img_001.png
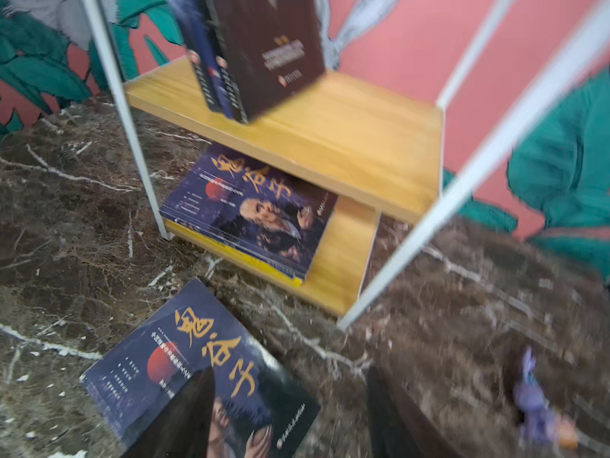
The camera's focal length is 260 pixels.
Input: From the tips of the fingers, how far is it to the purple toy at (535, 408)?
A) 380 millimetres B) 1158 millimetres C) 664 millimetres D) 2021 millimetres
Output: A) 380 millimetres
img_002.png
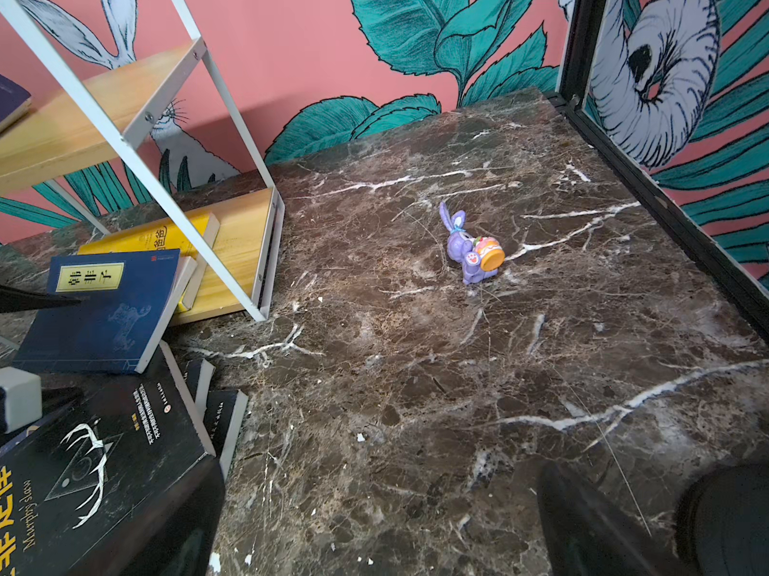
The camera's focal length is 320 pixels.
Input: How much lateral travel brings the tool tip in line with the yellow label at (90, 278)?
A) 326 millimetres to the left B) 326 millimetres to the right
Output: A) 326 millimetres to the left
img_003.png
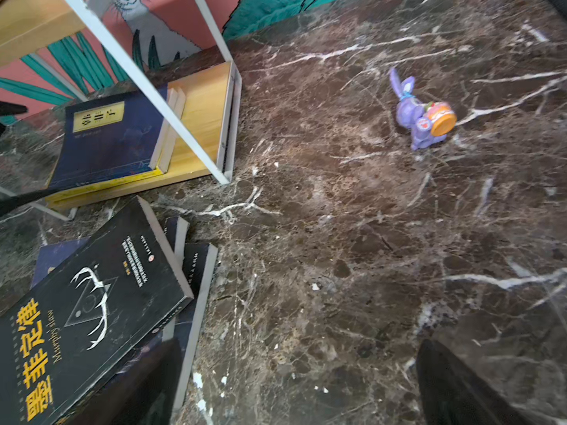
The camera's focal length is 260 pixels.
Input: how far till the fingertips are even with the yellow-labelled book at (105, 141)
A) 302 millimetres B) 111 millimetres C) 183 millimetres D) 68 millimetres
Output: A) 302 millimetres
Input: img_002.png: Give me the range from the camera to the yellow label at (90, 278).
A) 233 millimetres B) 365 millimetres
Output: B) 365 millimetres
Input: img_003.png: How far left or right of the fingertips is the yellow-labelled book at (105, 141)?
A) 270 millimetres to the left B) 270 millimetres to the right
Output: A) 270 millimetres to the left
